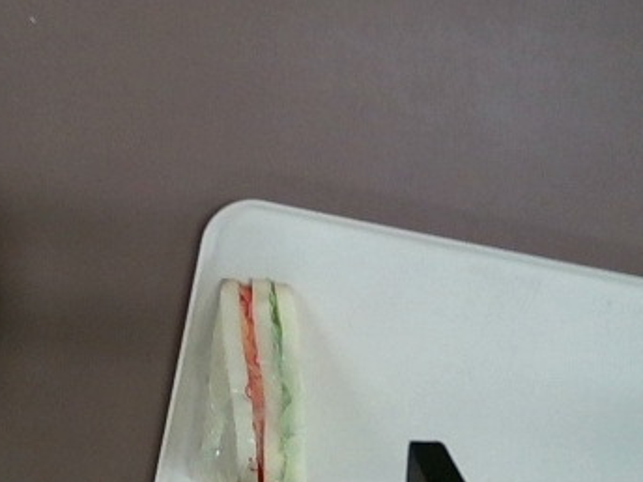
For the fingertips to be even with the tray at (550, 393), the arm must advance 32.1cm.
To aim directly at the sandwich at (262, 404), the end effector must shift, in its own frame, down.
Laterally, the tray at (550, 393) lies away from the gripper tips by 22.0cm right.
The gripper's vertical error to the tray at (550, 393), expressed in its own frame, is 12.5cm down.
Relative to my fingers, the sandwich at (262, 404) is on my right.
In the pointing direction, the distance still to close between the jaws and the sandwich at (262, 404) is 25.8cm.
